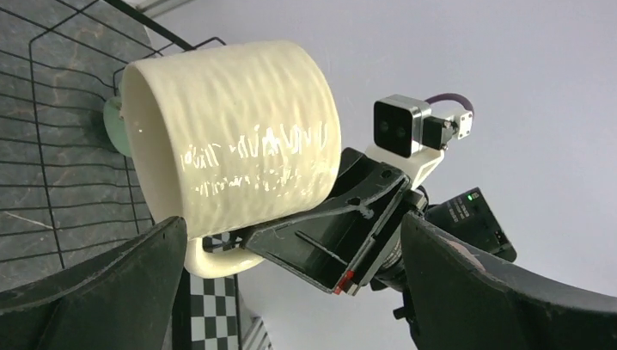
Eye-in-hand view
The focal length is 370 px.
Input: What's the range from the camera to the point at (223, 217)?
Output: 16.9 centimeters
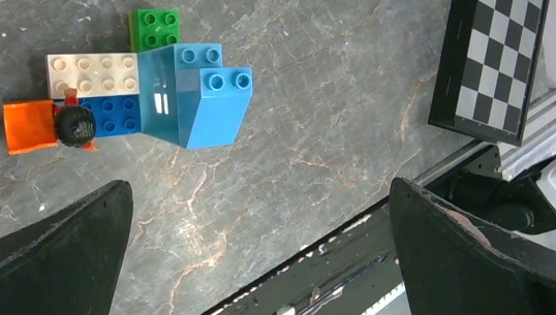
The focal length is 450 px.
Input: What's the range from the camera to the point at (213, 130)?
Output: 26.4 centimeters
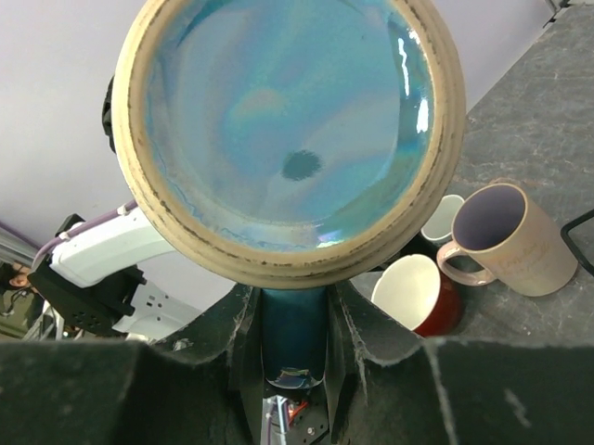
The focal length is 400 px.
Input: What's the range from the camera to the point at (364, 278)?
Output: 71.8 centimeters
